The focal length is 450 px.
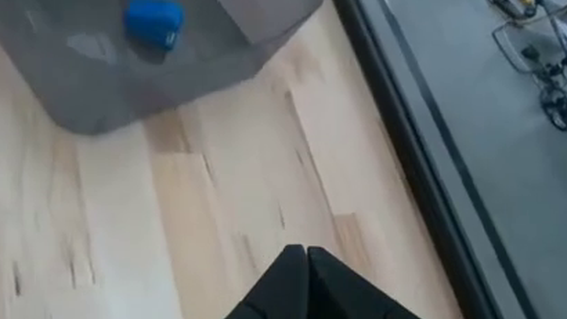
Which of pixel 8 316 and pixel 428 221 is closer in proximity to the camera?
pixel 8 316

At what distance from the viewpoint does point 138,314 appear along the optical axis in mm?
238

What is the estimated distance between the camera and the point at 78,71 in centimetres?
22.4

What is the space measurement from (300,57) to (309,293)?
0.349 metres

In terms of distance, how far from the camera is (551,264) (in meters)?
2.016

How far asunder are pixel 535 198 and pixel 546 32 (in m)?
1.397

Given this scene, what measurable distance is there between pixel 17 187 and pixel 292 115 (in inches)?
8.22

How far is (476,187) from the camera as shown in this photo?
2041 mm

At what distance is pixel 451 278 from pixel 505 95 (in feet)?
8.197

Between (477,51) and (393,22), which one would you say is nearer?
(393,22)

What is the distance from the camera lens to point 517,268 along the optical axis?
6.233 feet

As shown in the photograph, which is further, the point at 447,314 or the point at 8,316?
the point at 447,314

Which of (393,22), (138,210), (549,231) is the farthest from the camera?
(393,22)

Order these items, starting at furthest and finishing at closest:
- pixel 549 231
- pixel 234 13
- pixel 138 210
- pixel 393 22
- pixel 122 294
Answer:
pixel 393 22 → pixel 549 231 → pixel 234 13 → pixel 138 210 → pixel 122 294

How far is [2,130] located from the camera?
25.0 centimetres

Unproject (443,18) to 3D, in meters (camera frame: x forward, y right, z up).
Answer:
(2.665, 0.908, 0.802)

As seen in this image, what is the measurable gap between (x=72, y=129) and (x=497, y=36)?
3.075m

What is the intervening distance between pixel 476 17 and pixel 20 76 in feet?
9.979

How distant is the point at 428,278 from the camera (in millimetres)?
359

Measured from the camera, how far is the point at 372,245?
0.347 metres

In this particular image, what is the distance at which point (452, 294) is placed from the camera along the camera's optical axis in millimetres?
364

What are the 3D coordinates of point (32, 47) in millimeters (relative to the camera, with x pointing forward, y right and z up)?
(234, -133, 59)

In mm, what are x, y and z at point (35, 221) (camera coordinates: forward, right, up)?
(235, -135, -34)
